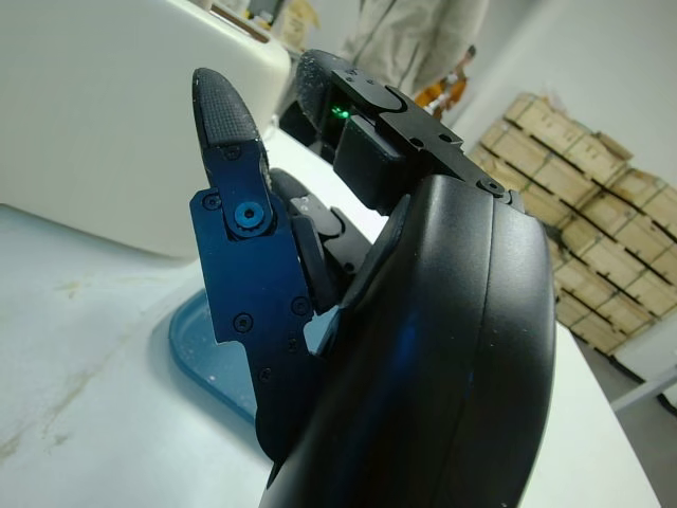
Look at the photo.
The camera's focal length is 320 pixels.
Could you estimate how far the point at (115, 140) is from the camera?
[A] 1.5 inches
[B] 6.9 inches
[C] 0.7 inches
[D] 3.2 inches
Answer:
[B] 6.9 inches
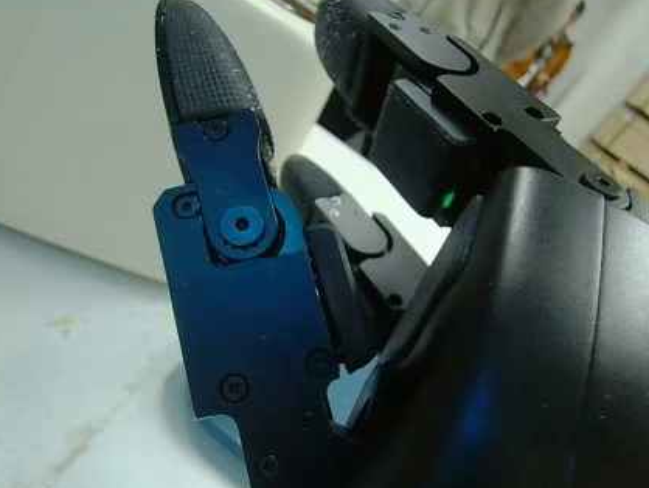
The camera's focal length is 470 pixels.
Could you estimate how far the point at (267, 223) is from the camera?
[A] 5.8 inches
[B] 1.4 inches
[C] 2.9 inches
[D] 0.7 inches
Answer:
[C] 2.9 inches
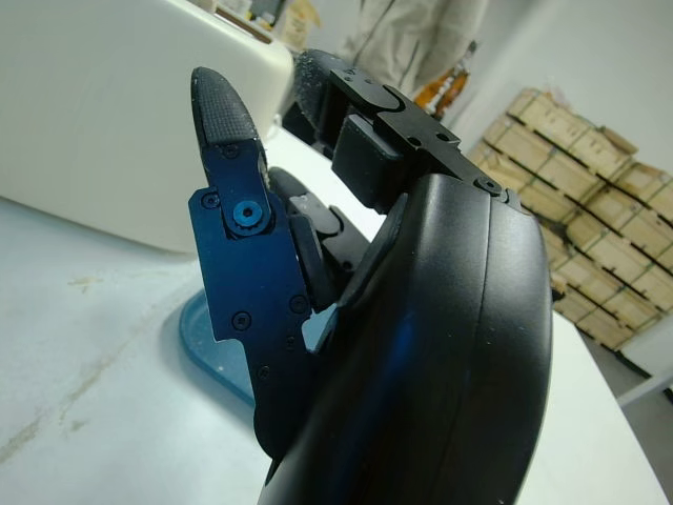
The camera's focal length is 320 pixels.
Could you estimate how far the point at (23, 329) is from the camera?
[A] 6.0 inches
[B] 12.9 inches
Answer:
[A] 6.0 inches
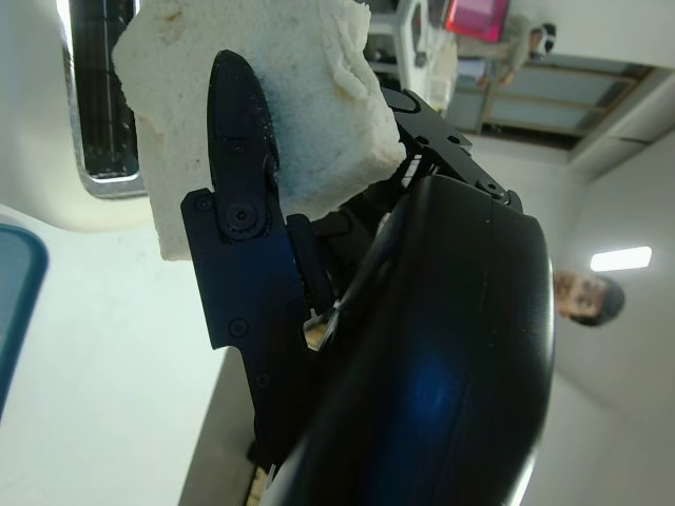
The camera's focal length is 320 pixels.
Could you estimate how far the point at (552, 214) is from the camera?
[A] 216.3 inches
[B] 306.3 inches
[C] 152.7 inches
[D] 107.8 inches
Answer:
[C] 152.7 inches
